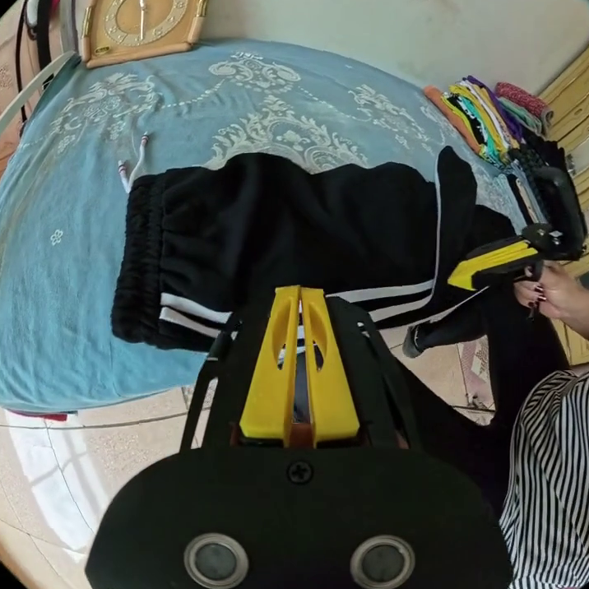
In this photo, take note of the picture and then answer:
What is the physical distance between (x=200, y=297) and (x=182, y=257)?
54mm

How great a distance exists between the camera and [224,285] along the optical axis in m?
0.25

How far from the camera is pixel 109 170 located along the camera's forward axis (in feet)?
0.99

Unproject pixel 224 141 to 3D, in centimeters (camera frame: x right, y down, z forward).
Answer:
(-13.8, -29.6, 38.3)

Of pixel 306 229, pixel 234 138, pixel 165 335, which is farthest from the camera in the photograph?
pixel 234 138

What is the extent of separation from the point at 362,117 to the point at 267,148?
1.230 ft

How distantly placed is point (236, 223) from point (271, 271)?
78 millimetres

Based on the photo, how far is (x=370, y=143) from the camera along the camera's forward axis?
20.14 inches

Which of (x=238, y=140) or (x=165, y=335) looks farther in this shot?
(x=238, y=140)

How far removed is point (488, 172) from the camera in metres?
0.77

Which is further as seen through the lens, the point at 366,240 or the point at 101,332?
the point at 366,240

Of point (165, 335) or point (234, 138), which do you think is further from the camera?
point (234, 138)

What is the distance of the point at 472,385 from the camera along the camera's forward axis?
3.778 ft

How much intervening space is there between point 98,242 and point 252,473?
37.5cm

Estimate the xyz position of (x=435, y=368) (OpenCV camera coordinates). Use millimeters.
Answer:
(768, 404, 1084)

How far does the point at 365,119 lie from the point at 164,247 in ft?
2.17

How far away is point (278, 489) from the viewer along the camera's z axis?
43 millimetres

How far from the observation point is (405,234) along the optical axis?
36.4 cm

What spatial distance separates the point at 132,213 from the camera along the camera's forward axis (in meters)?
0.24

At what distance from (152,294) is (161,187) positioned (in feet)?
0.47

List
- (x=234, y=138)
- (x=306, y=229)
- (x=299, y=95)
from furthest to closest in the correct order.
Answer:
1. (x=299, y=95)
2. (x=234, y=138)
3. (x=306, y=229)

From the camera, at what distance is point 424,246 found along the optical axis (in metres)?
0.38

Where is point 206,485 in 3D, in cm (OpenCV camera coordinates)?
(-2.2, 4.6, 4.2)
